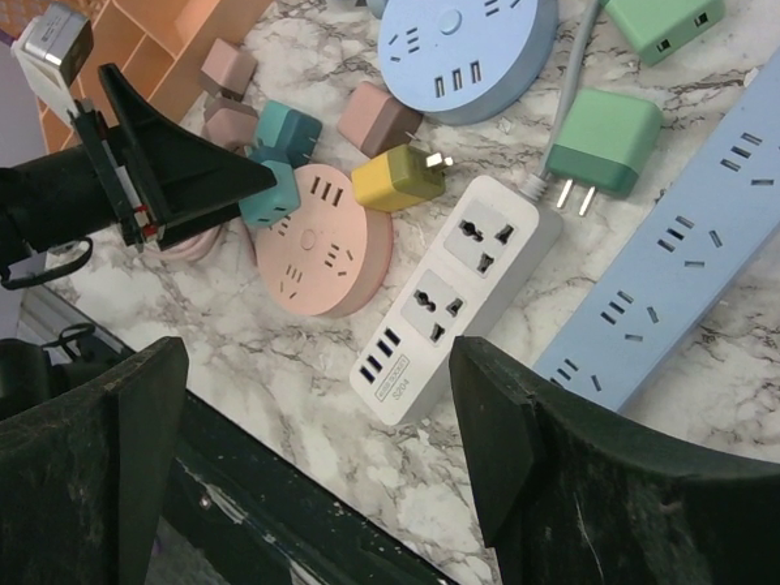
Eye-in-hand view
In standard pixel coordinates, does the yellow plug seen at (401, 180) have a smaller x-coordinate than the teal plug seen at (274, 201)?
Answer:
No
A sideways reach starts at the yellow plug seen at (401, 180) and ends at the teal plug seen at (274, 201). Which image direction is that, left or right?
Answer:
Left
